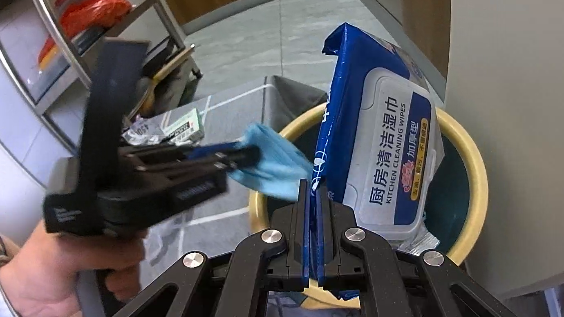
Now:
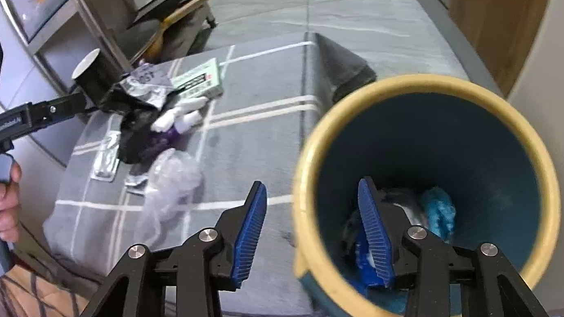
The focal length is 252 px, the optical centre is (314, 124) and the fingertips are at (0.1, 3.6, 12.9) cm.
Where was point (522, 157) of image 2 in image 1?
[454, 152]
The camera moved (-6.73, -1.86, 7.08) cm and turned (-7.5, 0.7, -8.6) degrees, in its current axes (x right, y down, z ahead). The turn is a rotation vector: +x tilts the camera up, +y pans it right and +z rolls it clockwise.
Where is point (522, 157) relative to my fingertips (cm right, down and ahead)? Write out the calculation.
Same point in image 1: (454, 152)
Lens distortion: too large to triangulate
Depth by eye ≈ 19.5 cm
Right of the camera ≈ 21.9 cm
Down from the camera ≈ 3.5 cm
Offset = (right, down, depth) − fingertips = (21.9, 3.5, 19.5) − (0.1, 3.6, 12.9) = (21.8, -0.1, 6.6) cm
Between the fingers? no
